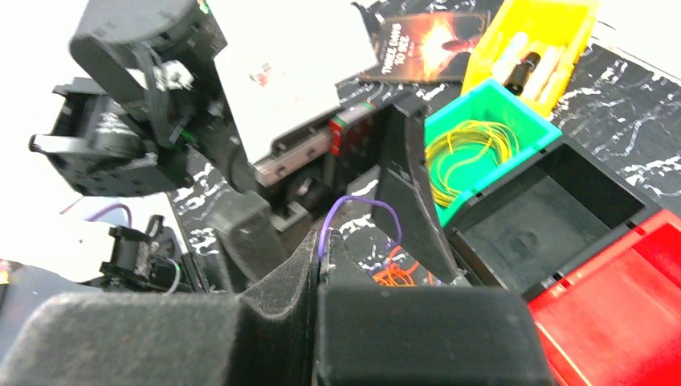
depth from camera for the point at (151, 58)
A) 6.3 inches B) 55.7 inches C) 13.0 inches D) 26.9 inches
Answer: A
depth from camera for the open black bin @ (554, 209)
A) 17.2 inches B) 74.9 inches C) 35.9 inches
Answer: A
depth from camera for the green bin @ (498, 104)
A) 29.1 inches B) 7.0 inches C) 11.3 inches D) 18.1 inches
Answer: D
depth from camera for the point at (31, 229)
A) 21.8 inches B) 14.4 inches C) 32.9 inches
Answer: B
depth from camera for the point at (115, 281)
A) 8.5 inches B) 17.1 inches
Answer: B
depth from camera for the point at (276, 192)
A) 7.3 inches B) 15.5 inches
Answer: A
